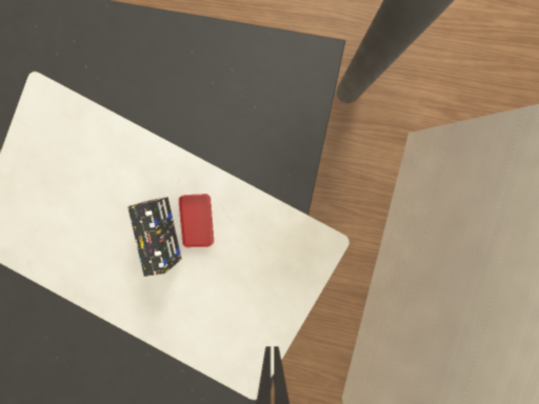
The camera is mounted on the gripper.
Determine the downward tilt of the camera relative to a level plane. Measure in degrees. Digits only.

80

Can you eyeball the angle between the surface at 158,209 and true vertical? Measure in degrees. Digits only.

0

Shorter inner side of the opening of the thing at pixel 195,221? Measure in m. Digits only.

0.040

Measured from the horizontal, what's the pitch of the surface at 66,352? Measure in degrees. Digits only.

0

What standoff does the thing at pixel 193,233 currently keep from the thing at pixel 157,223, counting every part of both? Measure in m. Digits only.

0.009

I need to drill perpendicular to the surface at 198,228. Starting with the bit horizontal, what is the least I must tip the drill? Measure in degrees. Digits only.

90

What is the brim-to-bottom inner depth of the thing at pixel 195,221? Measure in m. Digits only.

0.008

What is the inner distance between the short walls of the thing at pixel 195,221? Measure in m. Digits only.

0.071

